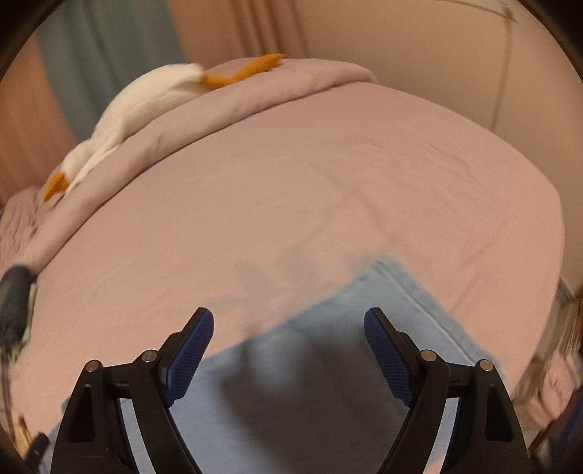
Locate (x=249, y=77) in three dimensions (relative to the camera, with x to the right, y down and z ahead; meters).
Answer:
(-0.130, -0.537, 0.539)

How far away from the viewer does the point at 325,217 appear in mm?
232

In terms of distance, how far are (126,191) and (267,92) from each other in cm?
41.6

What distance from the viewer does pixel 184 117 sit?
0.43 metres

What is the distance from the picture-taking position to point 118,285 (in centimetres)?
24.3

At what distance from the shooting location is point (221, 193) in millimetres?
300

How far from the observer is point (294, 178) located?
0.28 meters

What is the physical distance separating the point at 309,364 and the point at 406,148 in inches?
12.24

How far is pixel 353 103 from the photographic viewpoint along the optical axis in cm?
41.5

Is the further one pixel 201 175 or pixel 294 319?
pixel 201 175

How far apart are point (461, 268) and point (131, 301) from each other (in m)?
0.36

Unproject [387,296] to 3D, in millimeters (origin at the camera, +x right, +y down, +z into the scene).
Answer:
(77, 37, 166)

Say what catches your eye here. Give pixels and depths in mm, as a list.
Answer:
- pants (328,364): 147 mm

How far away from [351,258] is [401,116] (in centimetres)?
34.4

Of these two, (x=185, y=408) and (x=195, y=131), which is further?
(x=195, y=131)

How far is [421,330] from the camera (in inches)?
5.66

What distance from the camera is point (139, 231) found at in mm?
299
